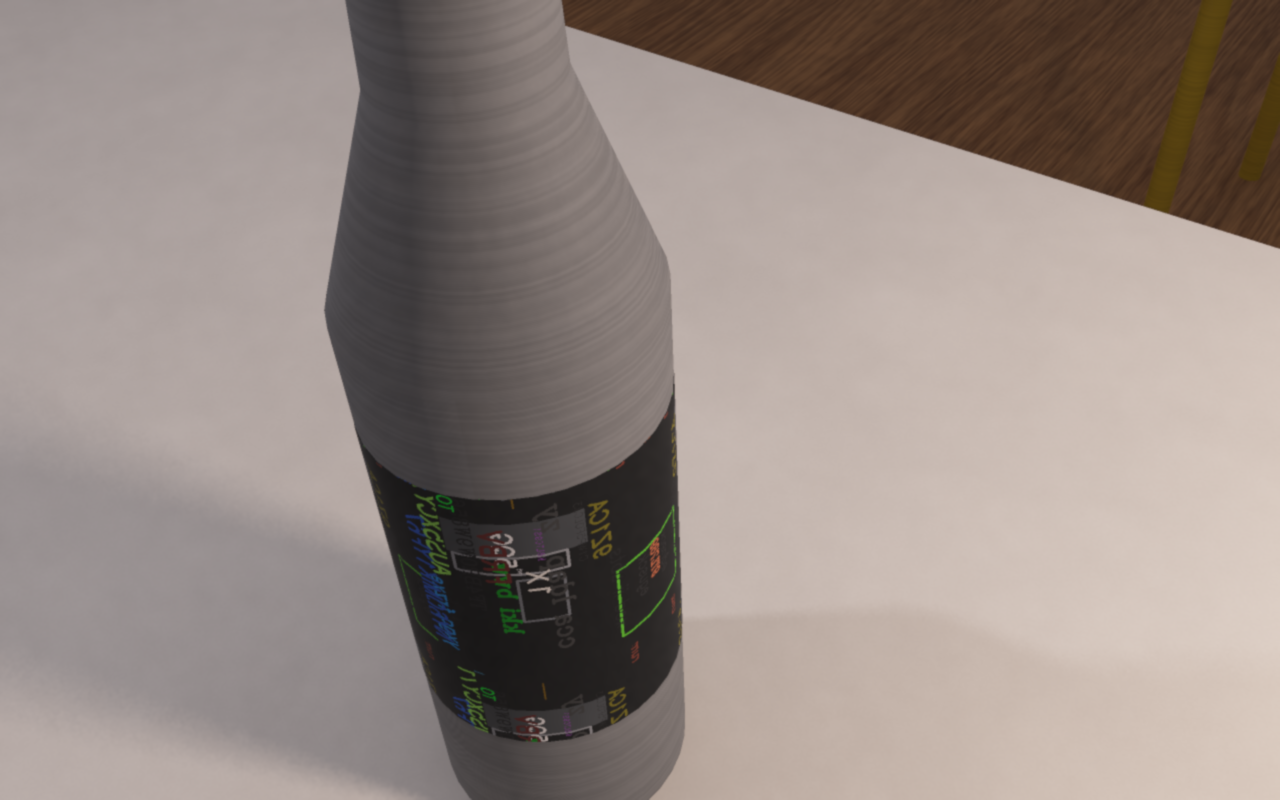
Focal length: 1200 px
- pixel (501, 714) depth from viewpoint: 10 inches
- estimated depth of pixel (447, 346): 7 inches
- pixel (538, 759) depth estimate: 10 inches
